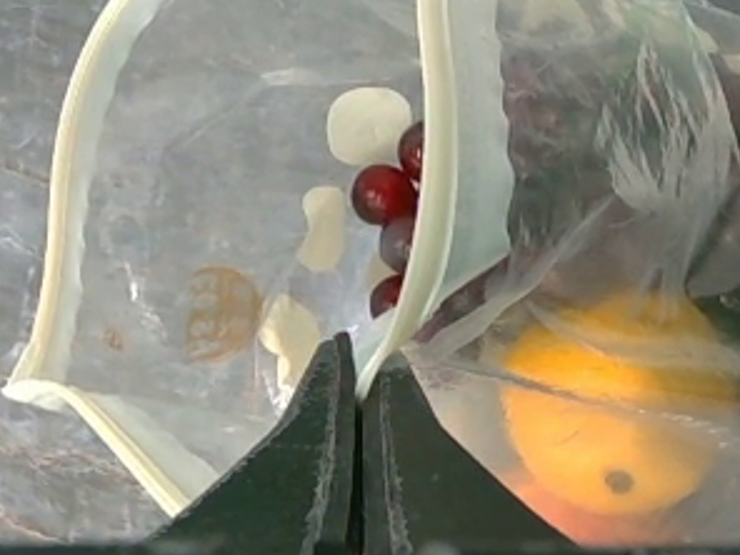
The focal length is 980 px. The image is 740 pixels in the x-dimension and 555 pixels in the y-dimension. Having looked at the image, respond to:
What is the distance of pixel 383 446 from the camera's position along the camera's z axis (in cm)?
10.2

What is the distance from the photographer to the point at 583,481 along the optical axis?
0.846ft

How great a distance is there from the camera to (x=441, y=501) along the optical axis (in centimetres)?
8.8

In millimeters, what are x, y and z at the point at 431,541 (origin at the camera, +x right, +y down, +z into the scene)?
(5, 21, 78)

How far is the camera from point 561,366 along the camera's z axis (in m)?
0.257

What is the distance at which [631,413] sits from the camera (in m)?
0.260

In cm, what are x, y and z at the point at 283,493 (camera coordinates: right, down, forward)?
(-0.8, 2.0, 9.0)

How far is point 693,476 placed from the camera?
27.0 cm

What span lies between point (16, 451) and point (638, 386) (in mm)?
300

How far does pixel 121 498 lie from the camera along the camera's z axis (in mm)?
425

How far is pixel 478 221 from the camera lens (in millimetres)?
145

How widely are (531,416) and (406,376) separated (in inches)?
5.42

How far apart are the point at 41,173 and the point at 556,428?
284mm

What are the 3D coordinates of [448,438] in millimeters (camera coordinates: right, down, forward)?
(8, 17, 105)

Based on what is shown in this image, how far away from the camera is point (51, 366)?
0.218m

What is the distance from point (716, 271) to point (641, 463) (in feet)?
0.209
